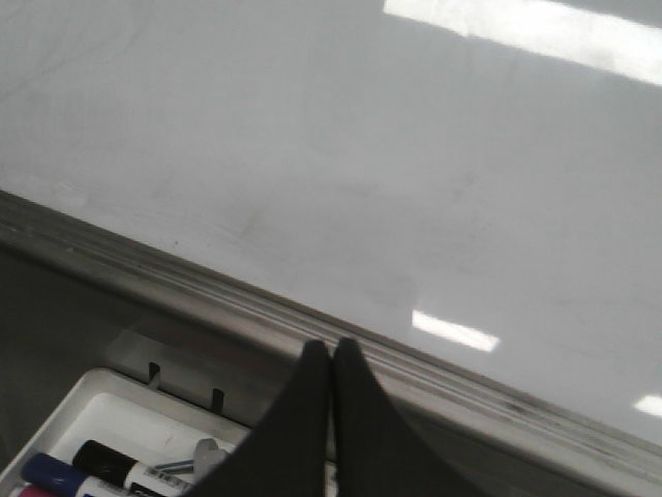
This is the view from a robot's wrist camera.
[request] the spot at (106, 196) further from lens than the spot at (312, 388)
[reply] Yep.
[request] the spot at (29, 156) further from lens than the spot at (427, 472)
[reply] Yep.
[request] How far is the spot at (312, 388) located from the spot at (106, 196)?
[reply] 138 millimetres.
